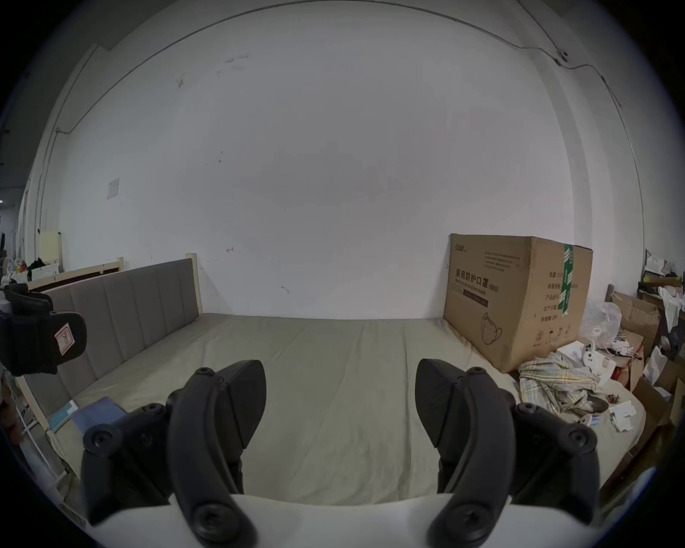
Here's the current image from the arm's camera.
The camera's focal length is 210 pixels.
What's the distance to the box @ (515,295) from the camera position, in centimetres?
56.8 cm, roughly.
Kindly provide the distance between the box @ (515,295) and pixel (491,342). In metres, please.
Roughly 0.223 m in a straight line.
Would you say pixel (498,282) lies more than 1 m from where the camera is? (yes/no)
no
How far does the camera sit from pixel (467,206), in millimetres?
Estimated at 1045 mm.
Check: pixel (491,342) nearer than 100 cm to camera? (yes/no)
yes
